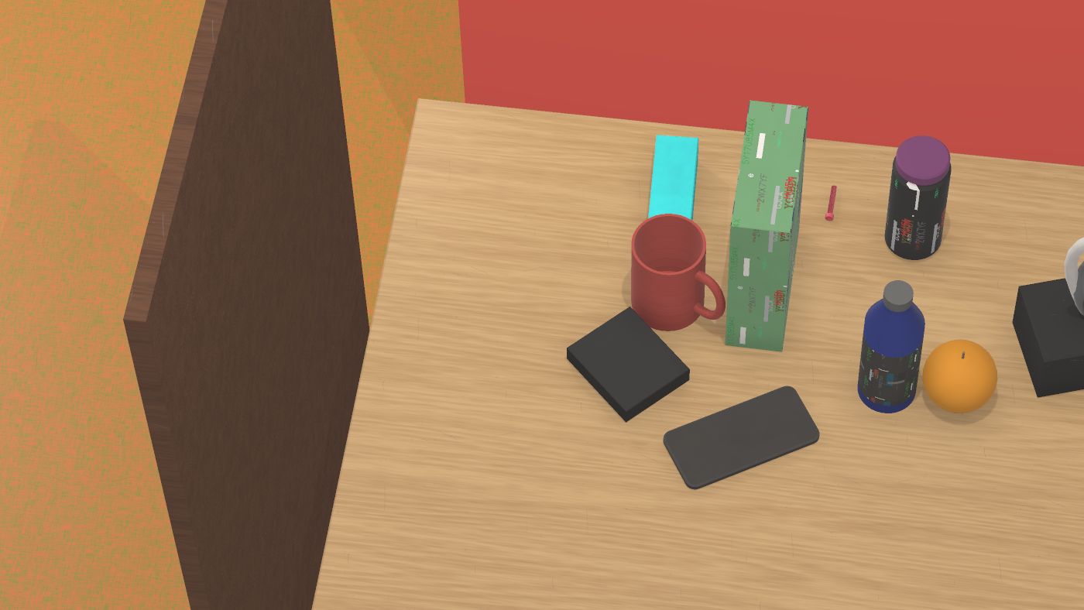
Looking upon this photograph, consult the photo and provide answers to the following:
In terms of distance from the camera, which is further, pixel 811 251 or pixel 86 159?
pixel 86 159

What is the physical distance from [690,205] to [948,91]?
606 mm

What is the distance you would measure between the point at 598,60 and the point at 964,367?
0.856 meters

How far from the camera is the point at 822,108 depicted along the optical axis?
4055mm

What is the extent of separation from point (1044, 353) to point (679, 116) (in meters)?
0.872

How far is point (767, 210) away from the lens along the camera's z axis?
3289mm

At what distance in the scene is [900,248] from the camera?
11.488 feet

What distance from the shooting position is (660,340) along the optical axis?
3.442m

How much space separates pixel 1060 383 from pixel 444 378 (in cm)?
64.7

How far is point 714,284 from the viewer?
339.9 cm

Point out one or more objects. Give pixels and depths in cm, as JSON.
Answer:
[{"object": "bottle", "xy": [891, 350], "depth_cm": 331.1}, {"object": "box", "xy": [628, 364], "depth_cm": 342.6}]

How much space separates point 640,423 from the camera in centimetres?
341.1

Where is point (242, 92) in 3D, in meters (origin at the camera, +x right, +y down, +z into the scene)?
(-0.287, -0.204, 3.124)

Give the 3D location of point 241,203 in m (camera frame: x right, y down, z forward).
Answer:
(-0.293, -0.099, 3.179)

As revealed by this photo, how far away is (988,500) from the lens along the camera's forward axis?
131.91 inches

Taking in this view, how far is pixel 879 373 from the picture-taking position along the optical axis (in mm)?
3353

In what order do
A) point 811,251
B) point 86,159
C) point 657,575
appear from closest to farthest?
1. point 657,575
2. point 811,251
3. point 86,159

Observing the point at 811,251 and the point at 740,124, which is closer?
the point at 811,251
